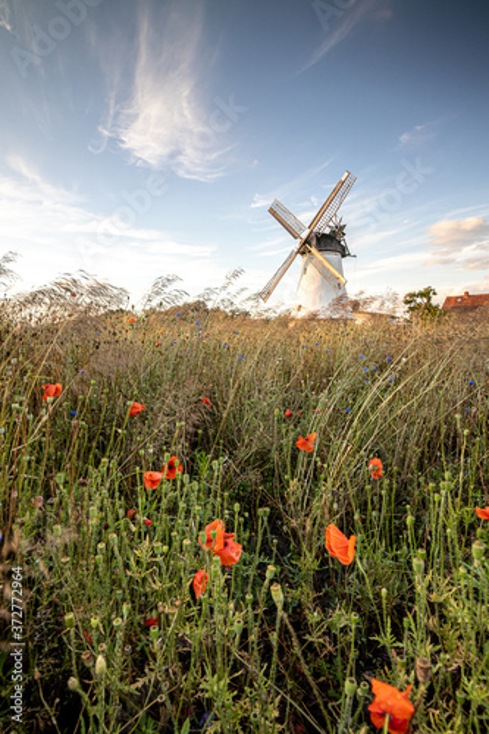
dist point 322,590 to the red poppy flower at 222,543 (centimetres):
39.9
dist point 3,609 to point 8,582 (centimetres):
4.5
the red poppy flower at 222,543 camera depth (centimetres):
75.2
